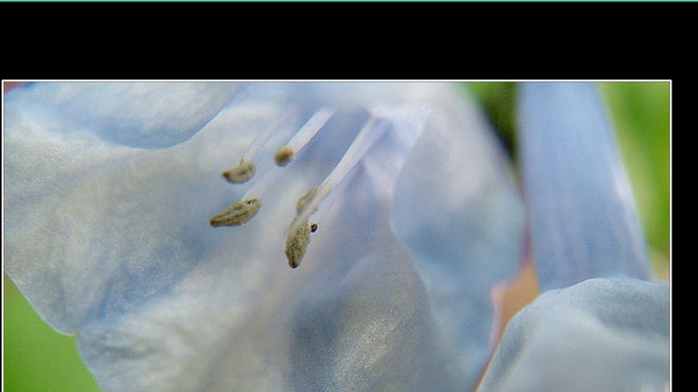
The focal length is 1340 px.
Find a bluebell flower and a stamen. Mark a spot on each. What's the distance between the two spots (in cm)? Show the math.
Bluebell flower: pixel (267, 256), depth ≈ 6.2 cm
Stamen: pixel (325, 189), depth ≈ 5.9 cm
Gap across the image ≈ 0.4 cm
Depth gap = 6.2 − 5.9 = 0.3 cm
Distance = √(gap across the image² + depth gap²) = √(0.4² + 0.3²) = 0.5 cm
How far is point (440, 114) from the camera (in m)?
0.062
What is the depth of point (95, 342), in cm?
5.8
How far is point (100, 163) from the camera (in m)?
0.061
